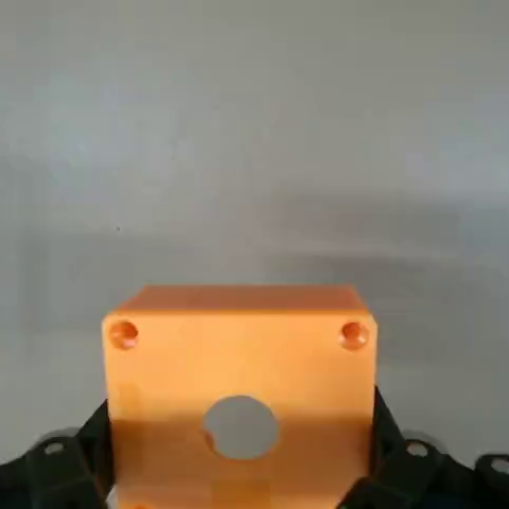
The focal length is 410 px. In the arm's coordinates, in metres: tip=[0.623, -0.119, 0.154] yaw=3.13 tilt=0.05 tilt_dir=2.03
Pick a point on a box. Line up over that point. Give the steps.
Box: pixel (239, 351)
Where the gripper would land: (250, 393)
Offset right in the image ≈ -0.001 m
Offset up in the image ≈ 0.032 m
Image right, in the arm's axes = (cos(yaw), sin(yaw)) = (cos(3.13), sin(3.13)) = (-1.000, 0.012)
Image up, in the arm's axes = (-sin(yaw), cos(yaw)) = (-0.012, -1.000)
Move = offset right × image right + offset up × image up = -0.001 × (-1.000, 0.012) + 0.032 × (-0.012, -1.000) = (0.001, -0.032) m
New position = tip + move = (0.623, -0.119) + (0.001, -0.032) = (0.624, -0.151) m
Length of the move = √(0.001² + (-0.032)²) = 0.032 m
Already lined up (within 0.02 m)? 0.032 ≥ 0.02, so no
